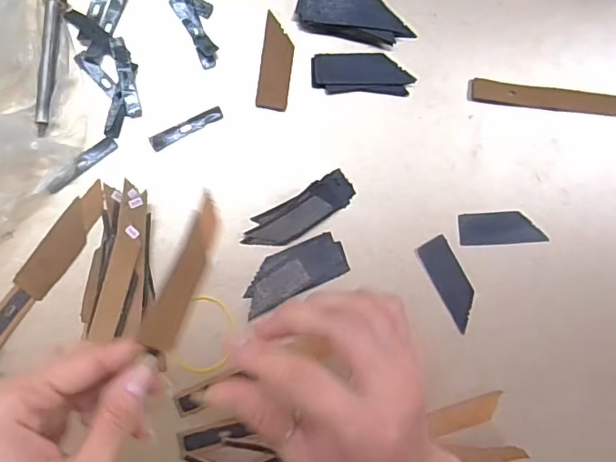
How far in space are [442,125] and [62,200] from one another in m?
0.27

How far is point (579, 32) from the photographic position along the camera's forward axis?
1.347 ft

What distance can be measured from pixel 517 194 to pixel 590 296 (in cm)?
9.0

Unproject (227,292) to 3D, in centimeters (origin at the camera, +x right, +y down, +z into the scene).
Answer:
(-5.6, 4.0, 35.4)

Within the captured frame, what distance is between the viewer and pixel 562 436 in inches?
15.95

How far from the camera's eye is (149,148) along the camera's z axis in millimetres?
341

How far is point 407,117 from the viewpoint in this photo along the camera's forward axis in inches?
15.08

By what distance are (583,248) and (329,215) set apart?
192 millimetres

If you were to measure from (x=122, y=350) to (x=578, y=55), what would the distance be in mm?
384

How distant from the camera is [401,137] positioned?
38.2 cm

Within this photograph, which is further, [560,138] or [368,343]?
[560,138]

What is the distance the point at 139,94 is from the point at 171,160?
5.1cm

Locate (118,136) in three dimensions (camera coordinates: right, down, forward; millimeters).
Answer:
(-129, -64, 337)

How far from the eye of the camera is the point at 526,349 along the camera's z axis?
1.319 feet

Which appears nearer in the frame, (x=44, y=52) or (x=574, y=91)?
(x=44, y=52)

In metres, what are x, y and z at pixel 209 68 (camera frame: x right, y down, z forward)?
(-0.069, -0.114, 0.351)

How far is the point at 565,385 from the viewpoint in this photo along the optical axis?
411mm

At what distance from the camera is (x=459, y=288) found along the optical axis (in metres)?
0.39

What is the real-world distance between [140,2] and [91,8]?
3.4cm

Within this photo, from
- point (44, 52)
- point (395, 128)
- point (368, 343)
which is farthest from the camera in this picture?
point (395, 128)

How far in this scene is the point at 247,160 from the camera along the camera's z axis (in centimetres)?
35.6

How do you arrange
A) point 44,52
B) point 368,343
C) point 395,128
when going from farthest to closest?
point 395,128, point 44,52, point 368,343

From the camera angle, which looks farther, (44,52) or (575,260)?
(575,260)
